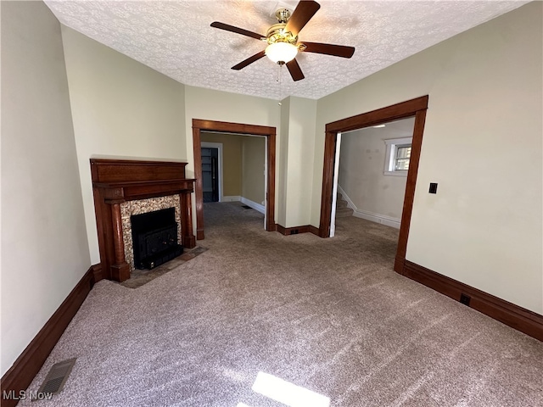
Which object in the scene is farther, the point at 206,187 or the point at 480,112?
the point at 206,187

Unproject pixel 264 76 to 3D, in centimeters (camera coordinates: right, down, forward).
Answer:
(-10, -176, 291)

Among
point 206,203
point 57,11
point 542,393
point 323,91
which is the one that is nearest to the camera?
point 542,393

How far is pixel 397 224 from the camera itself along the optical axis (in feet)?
15.9

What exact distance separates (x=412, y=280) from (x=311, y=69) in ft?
9.41

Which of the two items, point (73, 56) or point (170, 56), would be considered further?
point (170, 56)

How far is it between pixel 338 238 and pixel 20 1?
4.40 metres

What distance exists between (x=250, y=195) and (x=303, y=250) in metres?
3.94

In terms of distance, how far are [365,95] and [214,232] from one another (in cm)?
346

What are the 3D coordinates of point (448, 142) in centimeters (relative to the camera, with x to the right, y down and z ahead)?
(178, -61, 211)

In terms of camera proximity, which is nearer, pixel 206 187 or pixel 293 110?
pixel 293 110

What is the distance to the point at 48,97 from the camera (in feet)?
5.48

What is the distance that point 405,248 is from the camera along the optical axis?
2.59 m

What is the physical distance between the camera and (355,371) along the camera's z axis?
4.47 feet

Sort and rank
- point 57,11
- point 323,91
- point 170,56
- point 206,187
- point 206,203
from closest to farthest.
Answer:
1. point 57,11
2. point 170,56
3. point 323,91
4. point 206,203
5. point 206,187

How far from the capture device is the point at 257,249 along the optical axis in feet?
11.1

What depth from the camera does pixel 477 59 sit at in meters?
1.87

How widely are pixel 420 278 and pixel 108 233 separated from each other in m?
3.60

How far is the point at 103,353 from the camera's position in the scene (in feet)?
4.76

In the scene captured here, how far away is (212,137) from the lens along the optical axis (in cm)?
709

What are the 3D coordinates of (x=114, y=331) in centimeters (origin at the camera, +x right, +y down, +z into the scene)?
(-123, 101, 164)

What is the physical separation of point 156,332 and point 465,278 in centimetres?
284

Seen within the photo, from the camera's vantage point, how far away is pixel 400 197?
481 cm
